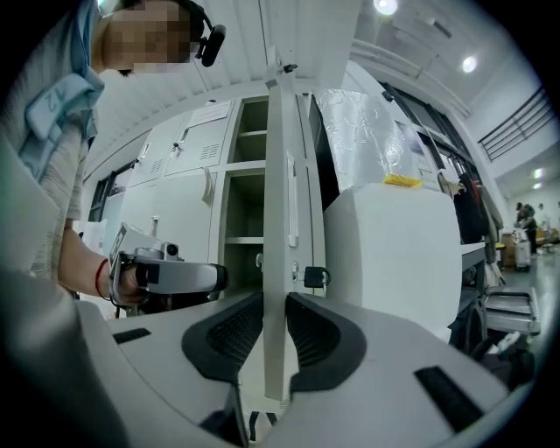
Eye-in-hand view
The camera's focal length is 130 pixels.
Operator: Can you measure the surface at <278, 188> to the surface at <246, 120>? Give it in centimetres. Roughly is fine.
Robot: 70cm.
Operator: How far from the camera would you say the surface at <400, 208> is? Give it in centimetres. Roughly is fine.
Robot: 28cm.
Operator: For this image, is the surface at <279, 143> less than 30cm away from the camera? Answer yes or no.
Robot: Yes.
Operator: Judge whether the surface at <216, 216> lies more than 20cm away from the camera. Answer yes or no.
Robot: Yes.
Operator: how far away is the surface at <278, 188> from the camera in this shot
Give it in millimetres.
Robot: 118mm.
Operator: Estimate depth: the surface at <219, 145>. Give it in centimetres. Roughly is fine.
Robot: 42cm.
